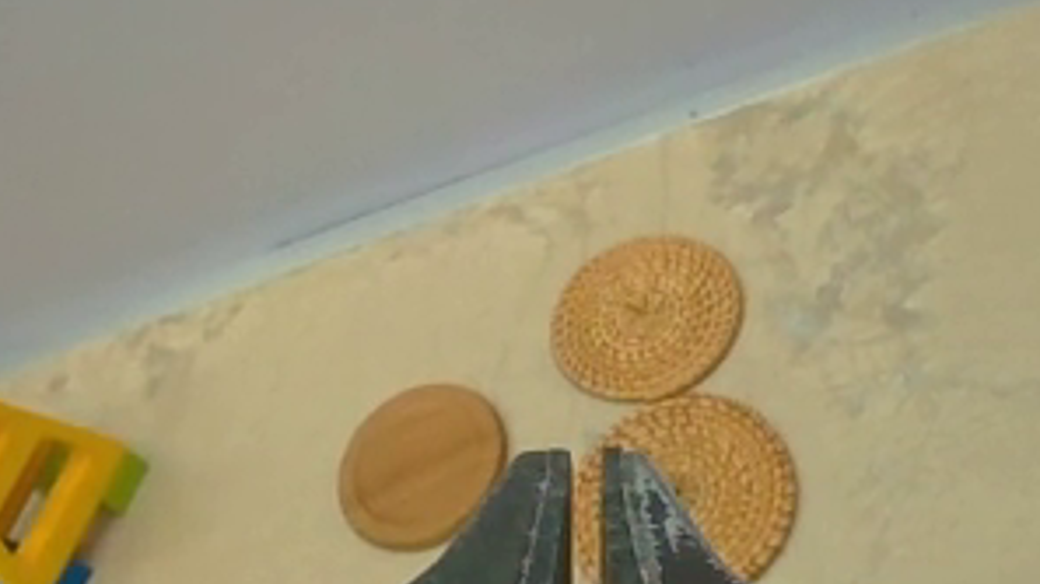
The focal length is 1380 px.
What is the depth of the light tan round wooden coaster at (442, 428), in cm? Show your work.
Physical span ≈ 9.0 cm
Edge pixels: (356, 530), (485, 402)
Apparent span = sqrt((485 - 356)^2 + (530 - 402)^2) = 182 px
Depth = focal length * physical span / apparent span = 1380 * 9.0 / 182 = 68.2 cm
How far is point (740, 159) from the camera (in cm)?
73.7
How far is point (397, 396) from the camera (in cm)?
72.2
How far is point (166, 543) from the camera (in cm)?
72.3
